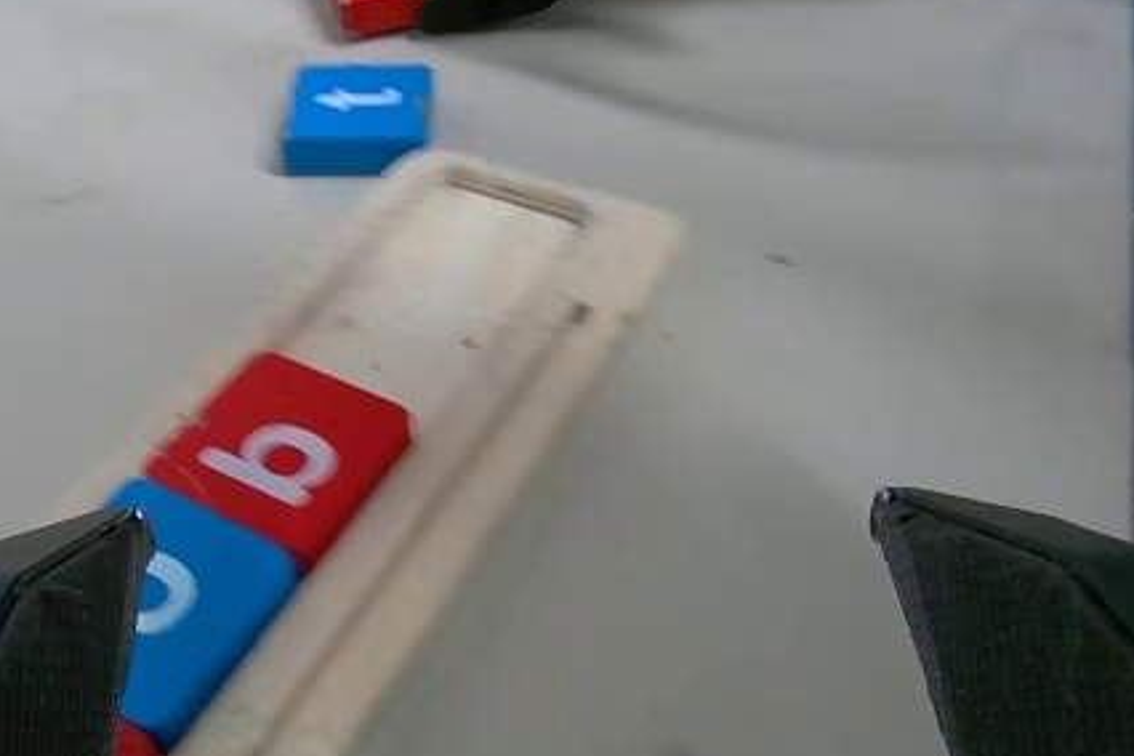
Say someone nudges the blue block at (x=360, y=115) straight toward the middle of the picture. Would it slide left or right?
Right
If you cut the picture in two and binned the half with the red block at (x=291, y=448), which half, left or right, did you bin?
Left
